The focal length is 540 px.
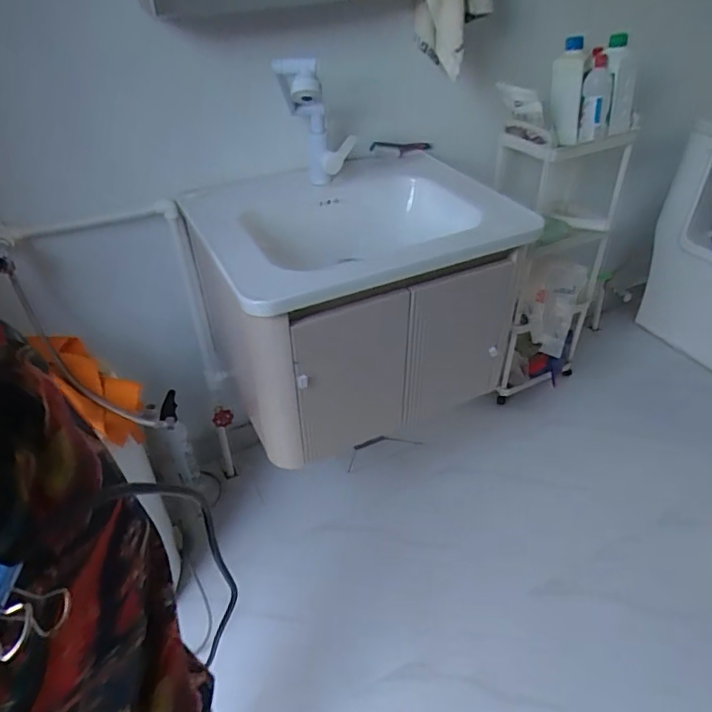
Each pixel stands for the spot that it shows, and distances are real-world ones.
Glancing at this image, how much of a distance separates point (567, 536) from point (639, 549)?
174 millimetres

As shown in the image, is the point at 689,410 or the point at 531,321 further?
the point at 689,410

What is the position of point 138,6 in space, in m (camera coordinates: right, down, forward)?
(-0.354, -0.569, 0.873)

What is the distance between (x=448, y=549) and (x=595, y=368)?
843mm

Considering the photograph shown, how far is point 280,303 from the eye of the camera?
84.5 centimetres

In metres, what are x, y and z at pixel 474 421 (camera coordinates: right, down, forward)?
(0.364, 0.201, 1.656)

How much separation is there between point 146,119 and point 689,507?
1611 millimetres

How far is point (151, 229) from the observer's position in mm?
1162

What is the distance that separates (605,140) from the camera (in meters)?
1.22

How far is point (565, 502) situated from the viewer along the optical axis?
1469mm

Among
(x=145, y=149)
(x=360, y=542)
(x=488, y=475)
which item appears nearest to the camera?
(x=145, y=149)

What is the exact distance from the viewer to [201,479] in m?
1.54

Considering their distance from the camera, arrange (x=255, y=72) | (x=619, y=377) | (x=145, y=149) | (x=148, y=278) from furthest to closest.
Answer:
1. (x=619, y=377)
2. (x=148, y=278)
3. (x=145, y=149)
4. (x=255, y=72)

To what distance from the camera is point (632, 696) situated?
1089mm

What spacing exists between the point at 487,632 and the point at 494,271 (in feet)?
2.62

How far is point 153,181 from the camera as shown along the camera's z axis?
1100 mm

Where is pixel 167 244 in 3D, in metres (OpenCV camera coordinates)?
(-0.413, -0.246, 1.178)

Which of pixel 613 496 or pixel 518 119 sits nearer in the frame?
pixel 518 119

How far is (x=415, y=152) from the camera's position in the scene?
4.201 feet

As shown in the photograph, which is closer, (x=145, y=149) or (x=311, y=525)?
(x=145, y=149)

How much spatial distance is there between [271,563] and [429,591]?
1.278ft

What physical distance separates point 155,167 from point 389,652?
1.16 meters

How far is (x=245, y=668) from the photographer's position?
1.14m
